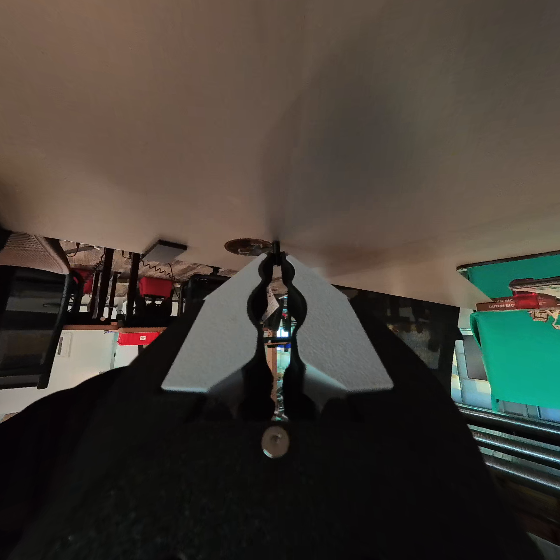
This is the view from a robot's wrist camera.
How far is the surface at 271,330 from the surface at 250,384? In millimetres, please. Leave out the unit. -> 2678
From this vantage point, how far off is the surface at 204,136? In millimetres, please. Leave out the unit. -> 71
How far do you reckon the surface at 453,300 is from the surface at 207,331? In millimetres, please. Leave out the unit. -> 578
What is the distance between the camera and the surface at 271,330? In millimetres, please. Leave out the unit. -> 2692
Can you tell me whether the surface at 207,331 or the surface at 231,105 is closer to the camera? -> surface at 231,105
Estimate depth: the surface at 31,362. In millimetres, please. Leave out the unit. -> 1279
